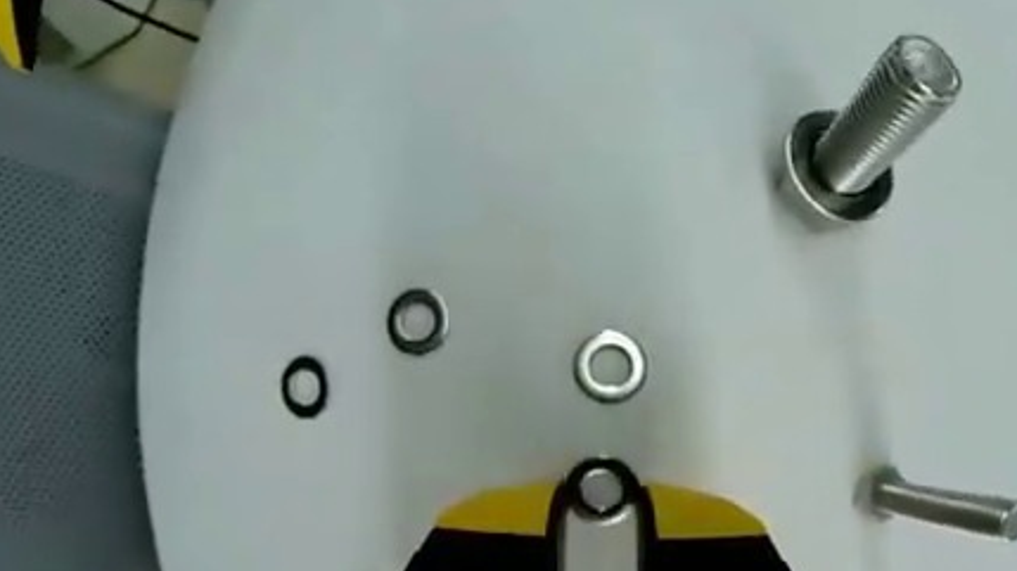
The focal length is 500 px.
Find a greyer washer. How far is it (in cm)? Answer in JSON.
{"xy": [418, 323], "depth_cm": 13.8}
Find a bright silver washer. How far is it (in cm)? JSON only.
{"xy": [610, 366], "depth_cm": 13.3}
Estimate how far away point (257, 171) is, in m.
0.154
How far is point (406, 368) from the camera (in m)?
0.134
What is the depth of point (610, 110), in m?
0.154
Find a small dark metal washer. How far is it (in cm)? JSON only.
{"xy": [605, 489], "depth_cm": 12.4}
